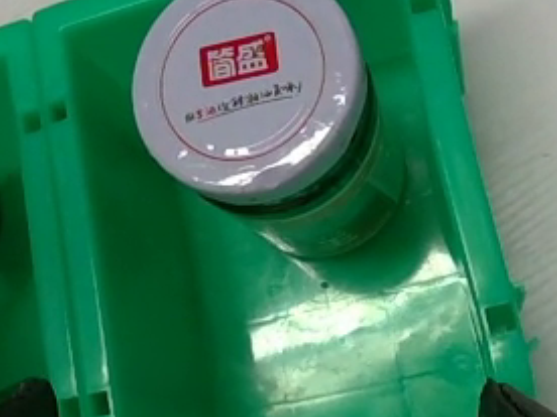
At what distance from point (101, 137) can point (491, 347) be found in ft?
0.444

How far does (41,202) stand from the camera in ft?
0.780

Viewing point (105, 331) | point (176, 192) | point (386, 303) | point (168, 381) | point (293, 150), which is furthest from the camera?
point (176, 192)

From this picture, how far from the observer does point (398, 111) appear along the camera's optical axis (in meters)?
0.288

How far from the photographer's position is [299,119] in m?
0.199

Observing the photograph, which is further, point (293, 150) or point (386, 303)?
point (386, 303)

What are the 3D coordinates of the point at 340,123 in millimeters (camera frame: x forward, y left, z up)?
(197, -15, 20)

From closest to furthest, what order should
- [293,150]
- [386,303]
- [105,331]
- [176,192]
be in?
[293,150] → [105,331] → [386,303] → [176,192]

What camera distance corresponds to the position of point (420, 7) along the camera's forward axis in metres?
0.220

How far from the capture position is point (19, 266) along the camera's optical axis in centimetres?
32.0

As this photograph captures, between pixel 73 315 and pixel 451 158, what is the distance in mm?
114

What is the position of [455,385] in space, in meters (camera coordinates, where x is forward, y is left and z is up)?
(0.265, -0.061, -0.061)

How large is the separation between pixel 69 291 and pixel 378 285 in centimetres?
10.9

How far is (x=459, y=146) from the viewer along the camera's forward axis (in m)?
0.208

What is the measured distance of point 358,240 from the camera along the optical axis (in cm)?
27.2

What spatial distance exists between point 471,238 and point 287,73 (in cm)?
6.2

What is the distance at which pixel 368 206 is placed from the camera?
0.252 metres

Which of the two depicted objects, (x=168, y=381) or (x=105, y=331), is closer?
(x=105, y=331)

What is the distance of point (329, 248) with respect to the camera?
0.879 feet

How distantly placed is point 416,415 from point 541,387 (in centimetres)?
4.3

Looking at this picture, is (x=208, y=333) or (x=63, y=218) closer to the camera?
(x=63, y=218)

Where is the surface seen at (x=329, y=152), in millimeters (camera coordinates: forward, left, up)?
(199, -13, 13)

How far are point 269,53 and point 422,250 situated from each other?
0.345 feet
